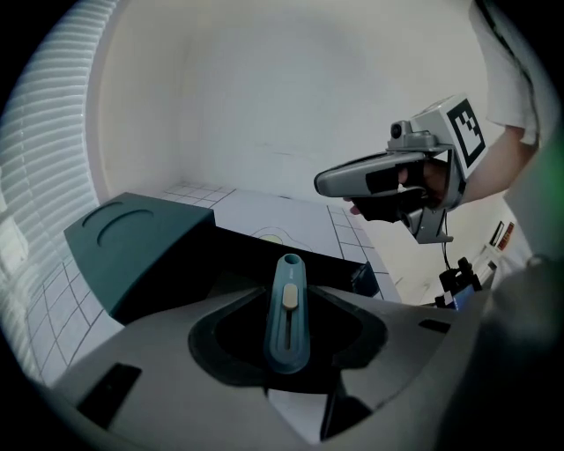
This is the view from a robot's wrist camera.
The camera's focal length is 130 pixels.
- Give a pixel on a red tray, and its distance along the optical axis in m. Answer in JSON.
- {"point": null, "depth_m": null}
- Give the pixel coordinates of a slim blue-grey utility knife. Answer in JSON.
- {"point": [290, 311]}
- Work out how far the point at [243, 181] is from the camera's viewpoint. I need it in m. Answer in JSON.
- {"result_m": 0.397}
